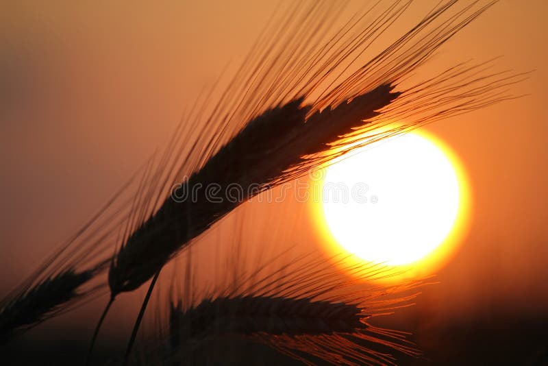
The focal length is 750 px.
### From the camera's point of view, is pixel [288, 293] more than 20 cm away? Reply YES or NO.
YES

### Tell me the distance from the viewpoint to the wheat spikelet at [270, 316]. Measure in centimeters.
24.6 cm

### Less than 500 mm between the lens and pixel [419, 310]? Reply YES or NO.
YES

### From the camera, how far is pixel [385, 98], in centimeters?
23.5 cm

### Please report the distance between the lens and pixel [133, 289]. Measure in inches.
9.7 in

